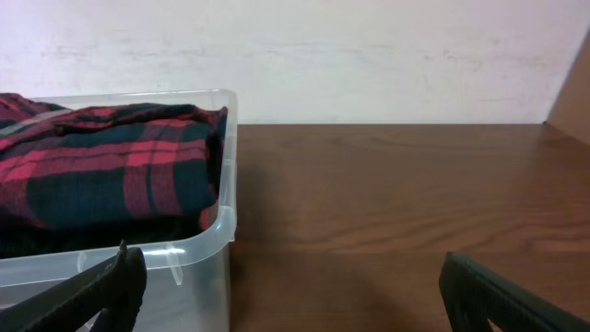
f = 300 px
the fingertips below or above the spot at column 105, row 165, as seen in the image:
below
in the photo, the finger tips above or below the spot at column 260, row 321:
above
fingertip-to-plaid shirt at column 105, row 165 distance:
0.144 metres
